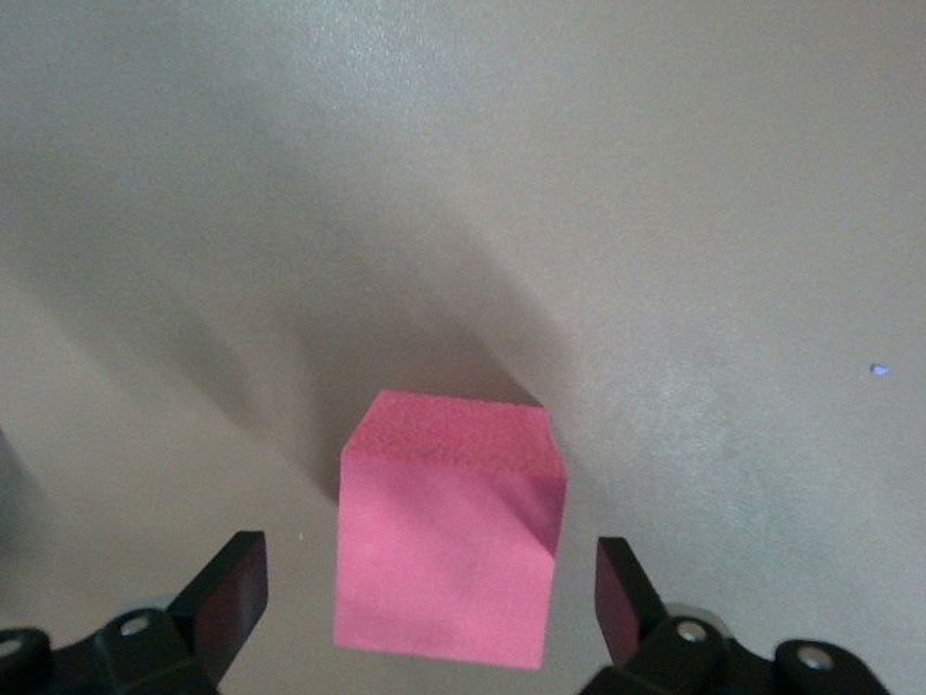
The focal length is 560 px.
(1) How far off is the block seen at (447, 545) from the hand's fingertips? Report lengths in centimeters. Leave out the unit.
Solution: 2.0
